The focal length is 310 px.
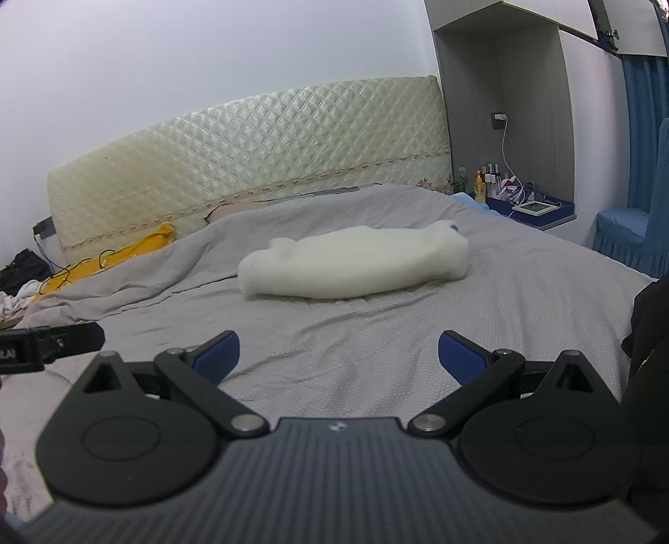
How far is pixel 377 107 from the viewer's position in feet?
3.590

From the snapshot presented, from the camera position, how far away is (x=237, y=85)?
1.041m

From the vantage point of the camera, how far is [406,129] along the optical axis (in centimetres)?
114.3

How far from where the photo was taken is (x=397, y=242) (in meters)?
0.605

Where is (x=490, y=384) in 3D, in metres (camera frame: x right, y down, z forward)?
(0.038, 0.032, 0.068)

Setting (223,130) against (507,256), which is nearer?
(507,256)

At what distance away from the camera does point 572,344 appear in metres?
0.325

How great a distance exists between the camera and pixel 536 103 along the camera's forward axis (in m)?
1.044

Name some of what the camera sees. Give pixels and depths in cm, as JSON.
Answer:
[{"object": "nightstand", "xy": [560, 221], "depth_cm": 98.5}]

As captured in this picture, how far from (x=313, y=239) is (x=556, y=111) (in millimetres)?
1138

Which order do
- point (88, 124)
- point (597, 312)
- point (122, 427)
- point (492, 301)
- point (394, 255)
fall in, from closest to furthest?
point (122, 427)
point (597, 312)
point (492, 301)
point (394, 255)
point (88, 124)

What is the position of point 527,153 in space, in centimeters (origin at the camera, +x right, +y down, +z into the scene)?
(85.8, -47.3, 119.1)

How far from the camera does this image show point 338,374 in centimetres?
38.8

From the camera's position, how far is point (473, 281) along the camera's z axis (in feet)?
1.756

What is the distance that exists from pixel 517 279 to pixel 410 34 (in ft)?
4.067

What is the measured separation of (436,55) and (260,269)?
118.2cm

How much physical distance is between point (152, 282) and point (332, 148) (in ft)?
2.501

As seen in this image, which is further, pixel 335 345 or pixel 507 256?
pixel 507 256
